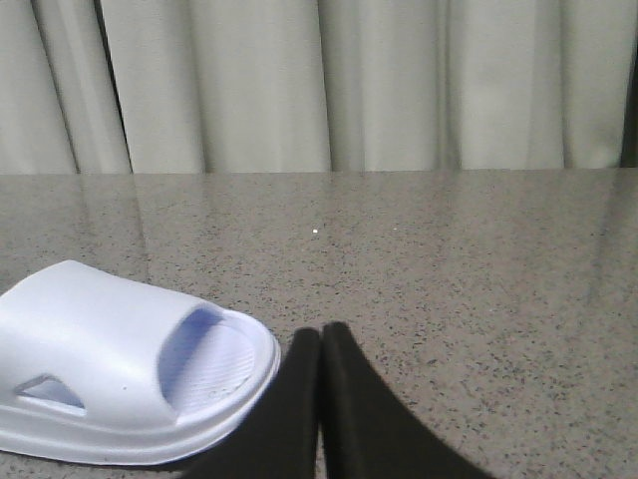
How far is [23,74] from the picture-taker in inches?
24.12

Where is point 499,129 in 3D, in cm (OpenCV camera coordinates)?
(22.0, -12.4, 60.9)

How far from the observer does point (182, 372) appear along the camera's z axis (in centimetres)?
23.9

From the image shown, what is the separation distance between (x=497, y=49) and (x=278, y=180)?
11.85 inches

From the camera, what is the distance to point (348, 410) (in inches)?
3.05

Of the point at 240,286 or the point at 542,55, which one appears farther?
the point at 542,55

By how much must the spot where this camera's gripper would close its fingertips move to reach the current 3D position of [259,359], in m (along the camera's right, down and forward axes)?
(-0.031, 0.031, 0.118)

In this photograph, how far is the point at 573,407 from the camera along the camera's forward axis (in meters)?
0.23

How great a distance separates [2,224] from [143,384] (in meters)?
0.38

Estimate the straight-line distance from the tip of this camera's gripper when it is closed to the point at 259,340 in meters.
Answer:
0.14

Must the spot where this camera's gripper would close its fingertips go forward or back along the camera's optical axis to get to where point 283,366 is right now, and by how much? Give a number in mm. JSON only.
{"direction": "back", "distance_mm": 24}

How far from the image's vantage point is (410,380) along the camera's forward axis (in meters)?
0.25

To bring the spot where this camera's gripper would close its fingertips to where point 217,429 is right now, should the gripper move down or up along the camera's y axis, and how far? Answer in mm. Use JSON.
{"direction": "down", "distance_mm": 52}

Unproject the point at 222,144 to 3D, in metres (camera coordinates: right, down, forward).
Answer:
(-0.132, -0.112, 0.642)

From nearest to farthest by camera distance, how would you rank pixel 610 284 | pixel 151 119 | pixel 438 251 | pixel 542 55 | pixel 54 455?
pixel 54 455 → pixel 610 284 → pixel 438 251 → pixel 542 55 → pixel 151 119

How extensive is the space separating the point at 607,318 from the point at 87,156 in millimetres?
617

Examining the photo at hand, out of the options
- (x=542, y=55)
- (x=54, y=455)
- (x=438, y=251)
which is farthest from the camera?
(x=542, y=55)

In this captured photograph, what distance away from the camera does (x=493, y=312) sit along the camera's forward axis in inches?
12.16

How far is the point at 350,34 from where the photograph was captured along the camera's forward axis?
582mm

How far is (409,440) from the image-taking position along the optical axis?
69 millimetres

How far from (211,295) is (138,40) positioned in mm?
392

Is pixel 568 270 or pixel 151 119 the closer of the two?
pixel 568 270

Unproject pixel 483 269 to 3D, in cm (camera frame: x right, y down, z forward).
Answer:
(12.0, 3.0, 36.4)

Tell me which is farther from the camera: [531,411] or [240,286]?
[240,286]

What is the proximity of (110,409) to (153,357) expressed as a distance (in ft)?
0.08

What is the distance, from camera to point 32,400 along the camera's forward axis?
8.11 inches

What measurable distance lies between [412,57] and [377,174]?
14.3cm
